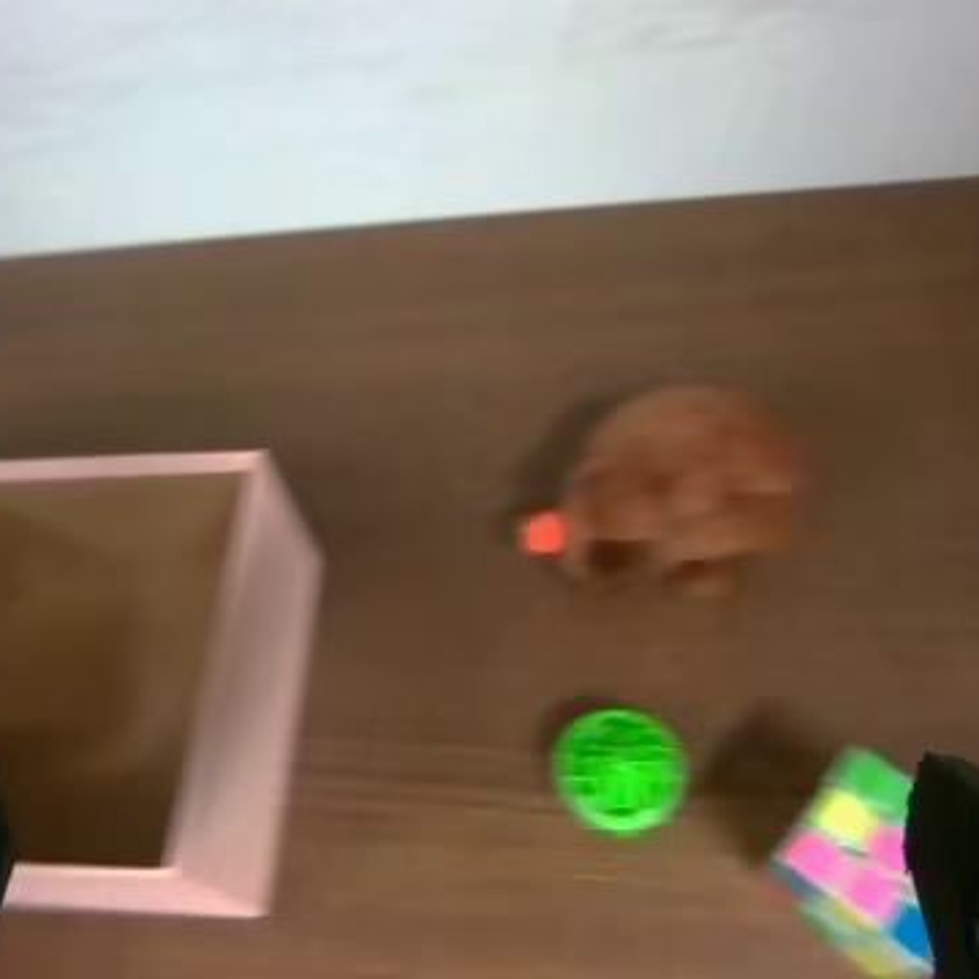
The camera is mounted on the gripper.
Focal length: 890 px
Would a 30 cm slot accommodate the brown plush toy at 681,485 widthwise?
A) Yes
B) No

A

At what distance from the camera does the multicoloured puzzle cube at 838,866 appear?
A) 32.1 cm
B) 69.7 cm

A

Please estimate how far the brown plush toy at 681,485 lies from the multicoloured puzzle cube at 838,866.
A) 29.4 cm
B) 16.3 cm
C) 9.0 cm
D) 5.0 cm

B

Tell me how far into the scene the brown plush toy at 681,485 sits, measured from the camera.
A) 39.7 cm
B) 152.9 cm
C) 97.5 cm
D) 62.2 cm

A

